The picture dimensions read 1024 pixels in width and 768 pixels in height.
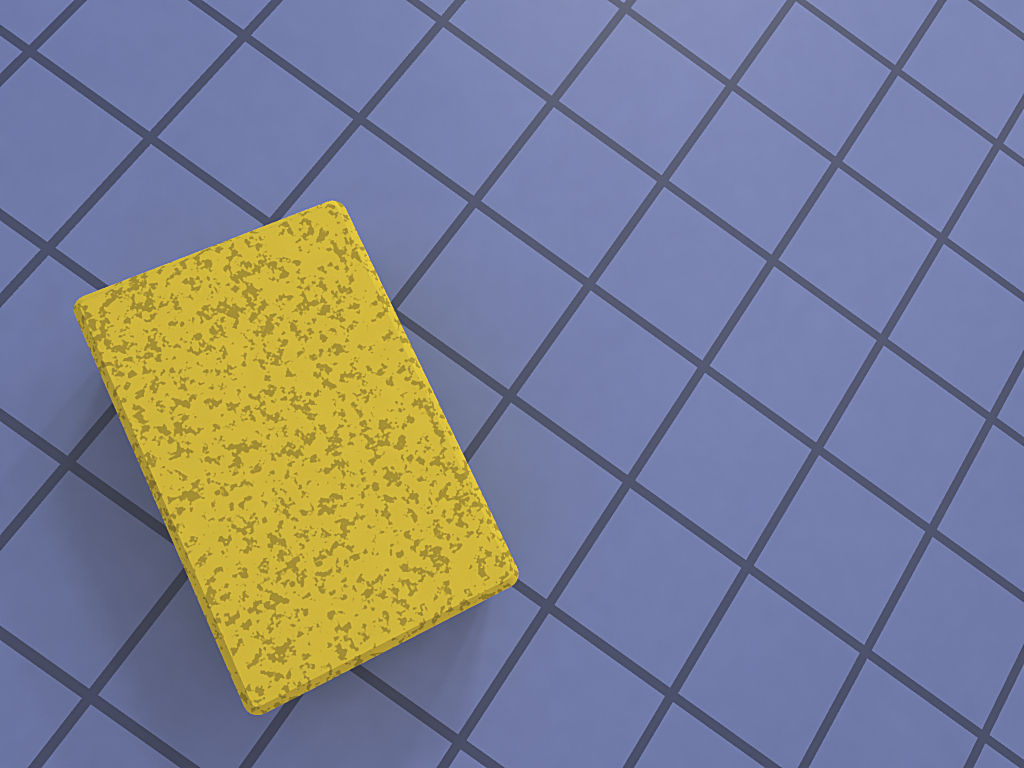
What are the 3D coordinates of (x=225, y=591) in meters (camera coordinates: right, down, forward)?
(-0.062, 0.045, 0.192)

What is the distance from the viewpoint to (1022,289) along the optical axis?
0.28 meters

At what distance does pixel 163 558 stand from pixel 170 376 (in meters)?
0.06

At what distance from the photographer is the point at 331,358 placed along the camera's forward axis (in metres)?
0.20

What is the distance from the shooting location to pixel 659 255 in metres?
0.26

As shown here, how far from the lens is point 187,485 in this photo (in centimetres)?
19.5

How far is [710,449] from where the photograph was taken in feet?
0.84

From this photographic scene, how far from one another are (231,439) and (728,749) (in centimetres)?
15.4

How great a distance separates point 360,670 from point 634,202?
6.05 inches

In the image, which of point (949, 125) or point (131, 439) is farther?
point (949, 125)

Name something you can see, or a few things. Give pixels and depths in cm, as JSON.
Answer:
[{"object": "sponge", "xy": [294, 452], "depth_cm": 20.0}]

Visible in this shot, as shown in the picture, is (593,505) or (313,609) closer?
(313,609)

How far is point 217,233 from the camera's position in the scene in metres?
0.24

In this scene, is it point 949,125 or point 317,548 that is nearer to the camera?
point 317,548

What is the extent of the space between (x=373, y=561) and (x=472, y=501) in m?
0.03

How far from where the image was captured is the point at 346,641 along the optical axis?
0.19 m

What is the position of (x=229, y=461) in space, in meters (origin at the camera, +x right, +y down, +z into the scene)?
(-0.063, 0.017, 0.197)

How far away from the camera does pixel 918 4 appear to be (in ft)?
0.97
